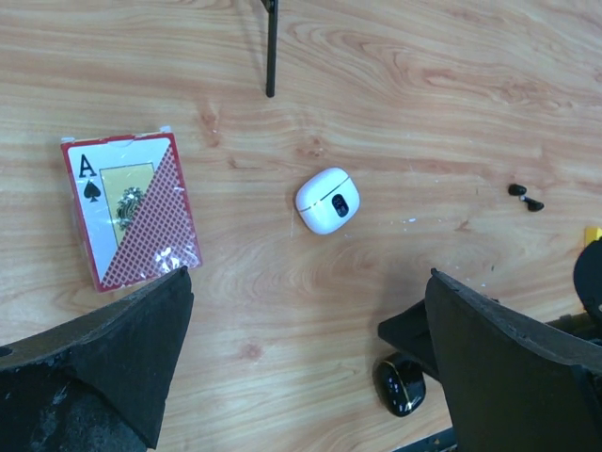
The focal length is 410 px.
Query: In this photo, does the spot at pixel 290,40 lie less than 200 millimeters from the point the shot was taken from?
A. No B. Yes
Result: A
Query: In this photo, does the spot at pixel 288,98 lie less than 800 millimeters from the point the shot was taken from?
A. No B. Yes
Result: B
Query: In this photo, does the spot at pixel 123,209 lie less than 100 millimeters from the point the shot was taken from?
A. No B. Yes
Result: A
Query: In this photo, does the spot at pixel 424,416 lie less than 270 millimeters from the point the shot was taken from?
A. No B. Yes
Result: A
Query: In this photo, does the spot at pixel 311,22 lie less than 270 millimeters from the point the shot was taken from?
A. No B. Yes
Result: A
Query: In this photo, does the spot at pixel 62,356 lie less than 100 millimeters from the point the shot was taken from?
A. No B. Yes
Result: B
